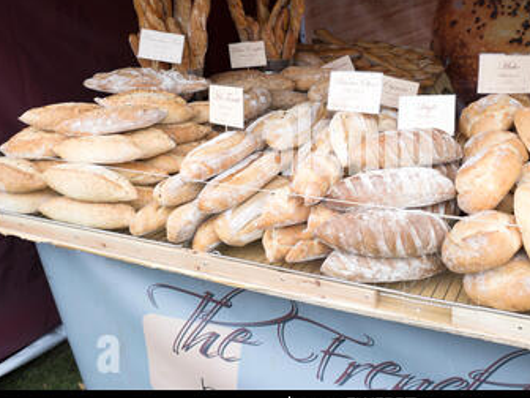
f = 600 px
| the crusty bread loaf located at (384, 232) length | 25 centimetres |
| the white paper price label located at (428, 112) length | 12 centimetres |
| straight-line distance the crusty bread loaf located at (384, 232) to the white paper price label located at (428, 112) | 34 centimetres |
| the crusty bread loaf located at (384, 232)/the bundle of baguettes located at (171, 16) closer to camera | the crusty bread loaf |
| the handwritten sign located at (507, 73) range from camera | 139 centimetres |
